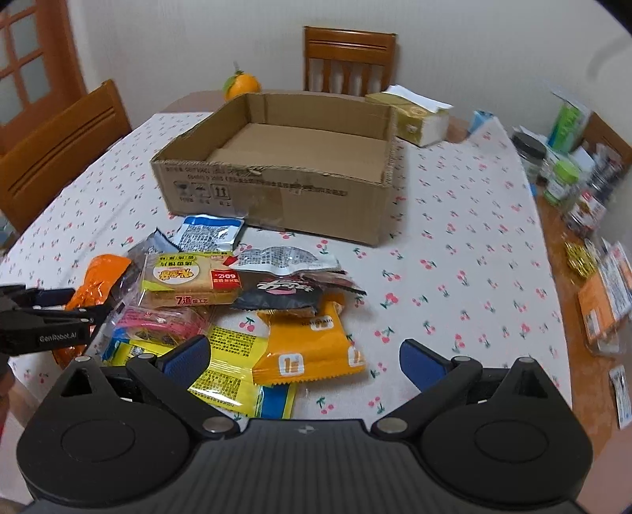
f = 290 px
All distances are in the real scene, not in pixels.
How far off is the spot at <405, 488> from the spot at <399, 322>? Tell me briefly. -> About 21.4 centimeters.
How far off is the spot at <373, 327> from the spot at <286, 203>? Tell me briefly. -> About 13.9 centimeters.
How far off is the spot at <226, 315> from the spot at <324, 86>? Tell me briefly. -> About 118.7 centimeters.
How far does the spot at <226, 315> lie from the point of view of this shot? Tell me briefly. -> About 24.6 centimeters from the camera.
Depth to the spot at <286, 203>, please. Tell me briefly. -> Estimated at 27.6 centimeters.
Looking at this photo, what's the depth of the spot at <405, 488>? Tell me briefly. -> Somewhere near 3.7 centimeters.
